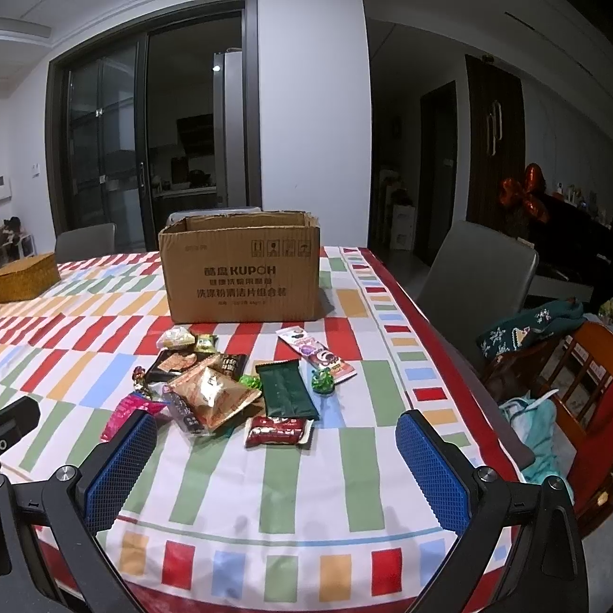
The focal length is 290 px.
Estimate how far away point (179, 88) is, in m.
2.678
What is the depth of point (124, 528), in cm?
16.7
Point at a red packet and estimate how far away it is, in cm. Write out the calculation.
Location: (278, 429)
Edges: (246, 431), (312, 431)
Size in pixels = 312 - 246 = 66 px
Actual size ≈ 6.0 cm
Distance from the camera = focal length * actual size / size in pixels = 290 * 6.0 / 66 = 26.4 cm
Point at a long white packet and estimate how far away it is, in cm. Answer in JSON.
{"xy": [314, 354], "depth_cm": 36.1}
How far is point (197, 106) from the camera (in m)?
2.826
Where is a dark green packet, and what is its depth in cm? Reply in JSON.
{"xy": [286, 390], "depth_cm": 31.1}
